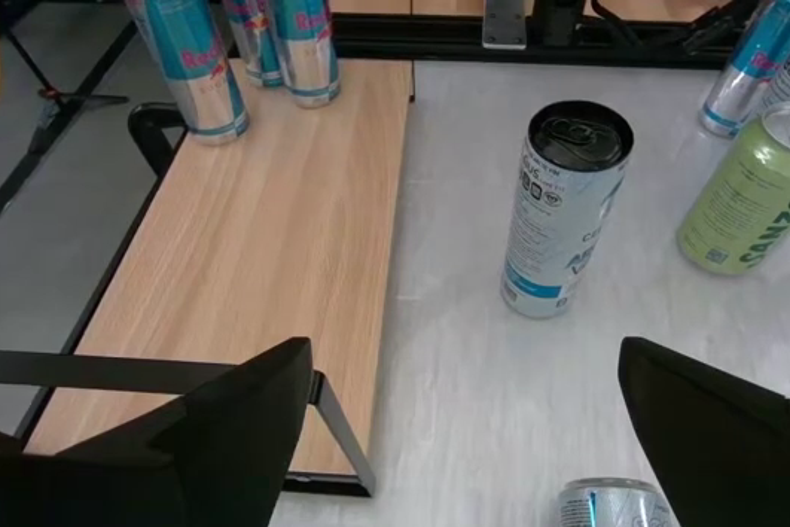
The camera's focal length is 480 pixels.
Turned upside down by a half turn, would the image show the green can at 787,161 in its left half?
yes
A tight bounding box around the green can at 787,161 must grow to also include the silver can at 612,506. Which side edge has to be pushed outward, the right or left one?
left
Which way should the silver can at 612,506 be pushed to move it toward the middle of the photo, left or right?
left
